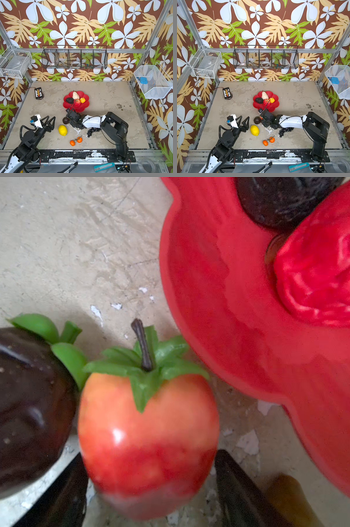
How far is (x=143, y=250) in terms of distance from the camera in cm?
12.8

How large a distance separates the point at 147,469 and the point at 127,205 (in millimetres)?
146

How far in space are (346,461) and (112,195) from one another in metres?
0.185

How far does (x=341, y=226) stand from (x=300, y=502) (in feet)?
0.432

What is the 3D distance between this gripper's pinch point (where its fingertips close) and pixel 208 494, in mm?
48

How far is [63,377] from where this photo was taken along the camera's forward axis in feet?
0.225

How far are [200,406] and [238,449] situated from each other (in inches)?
2.80

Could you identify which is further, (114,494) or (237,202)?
(237,202)

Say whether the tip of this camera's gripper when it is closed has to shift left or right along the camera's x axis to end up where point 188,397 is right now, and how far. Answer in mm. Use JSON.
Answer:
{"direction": "right", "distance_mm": 17}

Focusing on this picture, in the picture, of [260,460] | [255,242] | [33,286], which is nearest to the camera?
[33,286]

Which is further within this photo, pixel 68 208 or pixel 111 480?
pixel 68 208

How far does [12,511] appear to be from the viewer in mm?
88

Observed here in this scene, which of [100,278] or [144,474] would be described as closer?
[144,474]

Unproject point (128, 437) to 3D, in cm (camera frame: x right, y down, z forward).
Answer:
(-1.5, 2.6, 6.3)

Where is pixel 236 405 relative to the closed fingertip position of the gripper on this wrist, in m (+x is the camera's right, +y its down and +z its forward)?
(0.051, -0.018, 0.038)

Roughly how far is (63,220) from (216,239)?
102mm

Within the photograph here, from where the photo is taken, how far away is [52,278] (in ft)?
0.356

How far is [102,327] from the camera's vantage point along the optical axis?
11.3cm

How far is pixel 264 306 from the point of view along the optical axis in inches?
5.78

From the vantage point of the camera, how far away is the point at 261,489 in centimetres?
12.8

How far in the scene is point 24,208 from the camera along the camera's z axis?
10.9 centimetres

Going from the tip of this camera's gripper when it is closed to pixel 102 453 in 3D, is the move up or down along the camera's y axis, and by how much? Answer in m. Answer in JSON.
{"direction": "up", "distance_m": 0.018}

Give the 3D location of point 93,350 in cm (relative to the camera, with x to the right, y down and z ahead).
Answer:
(-4.8, -0.1, 11.0)

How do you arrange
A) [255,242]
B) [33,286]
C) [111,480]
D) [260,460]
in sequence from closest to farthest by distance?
[111,480] < [33,286] < [260,460] < [255,242]

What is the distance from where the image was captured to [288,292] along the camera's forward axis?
0.129m

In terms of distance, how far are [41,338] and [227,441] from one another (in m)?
0.115

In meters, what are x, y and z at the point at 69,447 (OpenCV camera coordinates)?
(-0.057, 0.048, 0.099)
